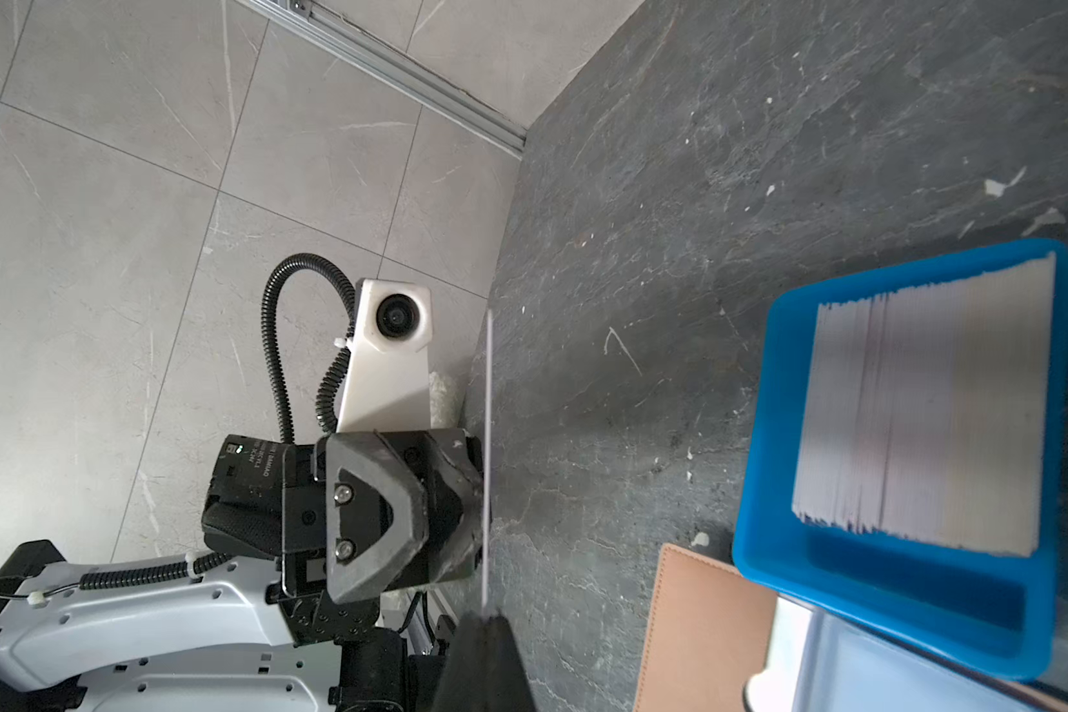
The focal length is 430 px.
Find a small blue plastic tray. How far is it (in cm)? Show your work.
Position in the image: (961, 603)
Edges: (890, 634), (912, 262)
Size in the image = √((912 − 890)² + (634 − 262)²) = 373 px
Actual size ≈ 13.3 cm
Depth = focal length × actual size / size in the image = 430 × 13.3 / 373 = 15.3 cm
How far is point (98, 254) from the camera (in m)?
0.580
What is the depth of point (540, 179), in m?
0.662
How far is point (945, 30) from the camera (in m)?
0.218
